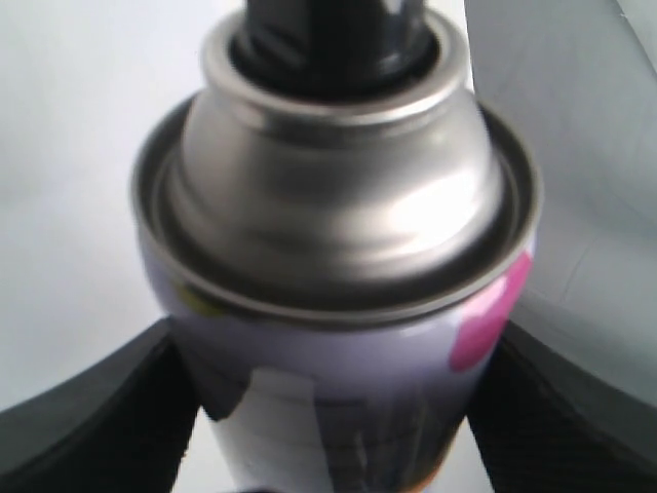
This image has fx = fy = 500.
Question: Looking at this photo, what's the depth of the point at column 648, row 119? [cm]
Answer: It's 62.5 cm away.

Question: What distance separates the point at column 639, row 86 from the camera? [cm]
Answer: 61.5 cm.

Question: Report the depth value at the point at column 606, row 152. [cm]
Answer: Its depth is about 67.4 cm.

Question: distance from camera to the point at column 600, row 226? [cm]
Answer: Depth: 72.6 cm.

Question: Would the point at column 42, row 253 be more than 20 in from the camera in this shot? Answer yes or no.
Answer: no

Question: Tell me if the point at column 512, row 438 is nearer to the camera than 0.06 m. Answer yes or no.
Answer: no

